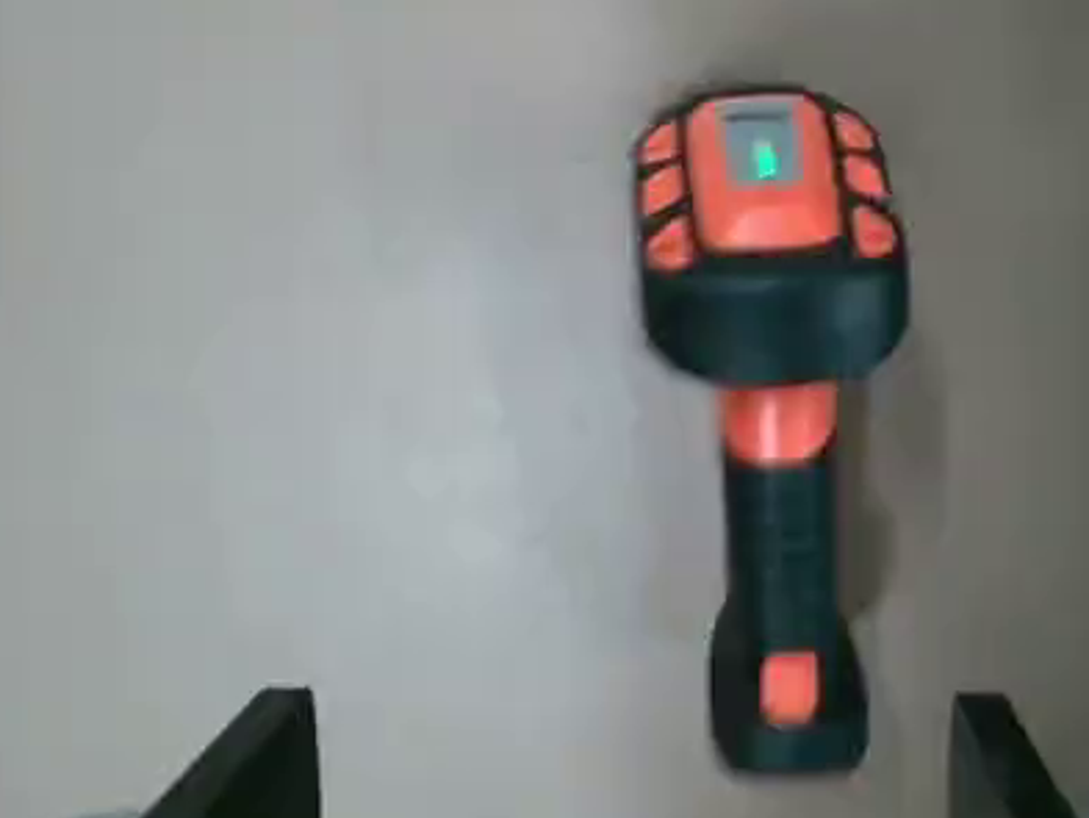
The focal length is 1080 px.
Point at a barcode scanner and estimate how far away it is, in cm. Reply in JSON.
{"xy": [768, 228], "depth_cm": 26.6}
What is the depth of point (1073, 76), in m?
0.330
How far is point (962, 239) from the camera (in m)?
0.343
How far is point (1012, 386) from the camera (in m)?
0.355
